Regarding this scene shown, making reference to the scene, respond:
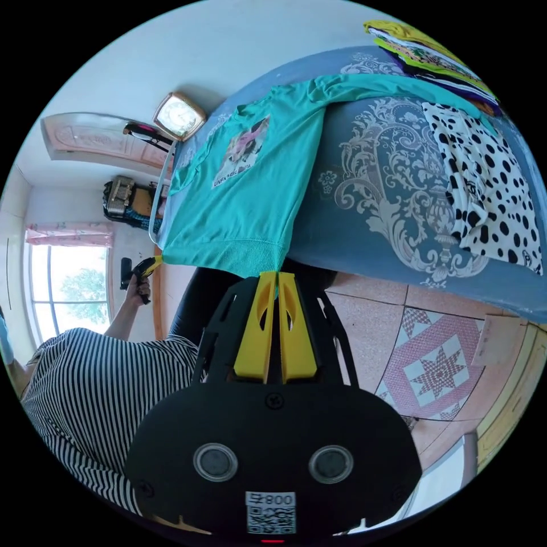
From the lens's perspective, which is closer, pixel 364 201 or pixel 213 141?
pixel 364 201

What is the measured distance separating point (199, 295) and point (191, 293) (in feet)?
0.13

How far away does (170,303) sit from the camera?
296.3cm

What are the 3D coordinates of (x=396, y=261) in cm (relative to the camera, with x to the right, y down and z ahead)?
(24.3, -3.5, 26.9)

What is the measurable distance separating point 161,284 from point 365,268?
4.21 meters

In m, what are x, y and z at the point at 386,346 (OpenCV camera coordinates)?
(0.674, 0.416, 0.791)

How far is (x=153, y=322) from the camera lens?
3.23m

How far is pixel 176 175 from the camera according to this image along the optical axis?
95.8cm

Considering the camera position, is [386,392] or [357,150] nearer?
[357,150]

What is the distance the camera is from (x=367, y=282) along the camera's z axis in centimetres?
87.6

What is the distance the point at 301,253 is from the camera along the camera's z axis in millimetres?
408

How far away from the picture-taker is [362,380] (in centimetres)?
86.3

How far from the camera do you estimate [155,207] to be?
1103 mm

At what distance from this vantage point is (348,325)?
938 millimetres

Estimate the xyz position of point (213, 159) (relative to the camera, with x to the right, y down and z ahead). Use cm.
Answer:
(-34.8, -66.3, 71.0)

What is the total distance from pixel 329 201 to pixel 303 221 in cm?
8.0

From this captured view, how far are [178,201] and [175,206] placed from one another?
0.131 ft

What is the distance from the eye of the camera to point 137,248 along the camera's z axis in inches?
107.94

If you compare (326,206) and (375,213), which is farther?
(326,206)

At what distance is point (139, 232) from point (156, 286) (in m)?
1.33

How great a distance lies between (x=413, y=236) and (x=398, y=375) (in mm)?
996
